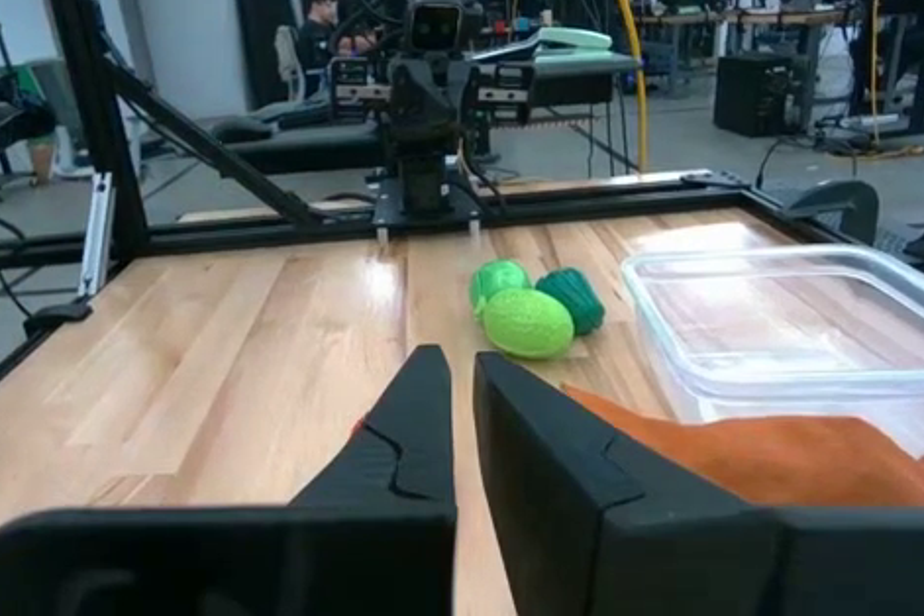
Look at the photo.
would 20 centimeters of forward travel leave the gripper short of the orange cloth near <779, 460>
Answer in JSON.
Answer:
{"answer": false}
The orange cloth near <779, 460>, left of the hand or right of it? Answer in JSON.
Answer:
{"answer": "right"}
